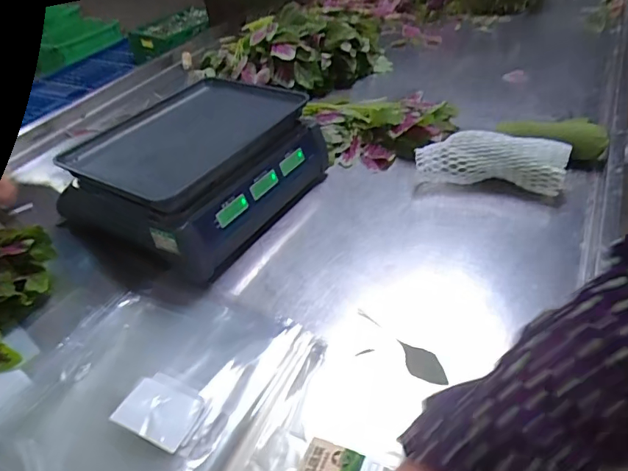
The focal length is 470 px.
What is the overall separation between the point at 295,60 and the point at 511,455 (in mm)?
904

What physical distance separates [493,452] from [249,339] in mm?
344

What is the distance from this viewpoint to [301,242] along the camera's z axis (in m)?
0.696

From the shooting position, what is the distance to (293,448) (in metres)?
0.446

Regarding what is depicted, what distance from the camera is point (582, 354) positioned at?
0.281 m

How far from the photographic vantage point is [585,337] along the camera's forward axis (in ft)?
0.938

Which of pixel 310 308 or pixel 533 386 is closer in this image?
pixel 533 386

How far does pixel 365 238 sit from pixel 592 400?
443 mm

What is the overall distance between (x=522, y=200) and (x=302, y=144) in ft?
1.160

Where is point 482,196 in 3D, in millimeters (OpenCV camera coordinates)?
(266, -62, 741)

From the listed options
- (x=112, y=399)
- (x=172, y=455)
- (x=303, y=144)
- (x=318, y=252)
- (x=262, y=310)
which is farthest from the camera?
(x=303, y=144)

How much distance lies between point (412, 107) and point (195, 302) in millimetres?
542

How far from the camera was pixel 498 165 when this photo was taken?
718 millimetres

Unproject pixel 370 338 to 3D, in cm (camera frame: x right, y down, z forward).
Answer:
(6.7, 12.0, 54.7)

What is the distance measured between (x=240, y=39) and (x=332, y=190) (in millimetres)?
415

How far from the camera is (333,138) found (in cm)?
86.9

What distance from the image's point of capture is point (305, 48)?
981mm

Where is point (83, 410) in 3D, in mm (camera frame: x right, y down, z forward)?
(-246, 186, 500)

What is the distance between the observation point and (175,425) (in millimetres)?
472

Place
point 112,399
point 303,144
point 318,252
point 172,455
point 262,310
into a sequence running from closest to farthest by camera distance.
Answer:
point 172,455, point 112,399, point 262,310, point 318,252, point 303,144

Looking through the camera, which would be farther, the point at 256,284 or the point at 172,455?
the point at 256,284

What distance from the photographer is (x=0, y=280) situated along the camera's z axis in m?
0.614

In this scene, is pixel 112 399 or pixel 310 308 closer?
pixel 112 399
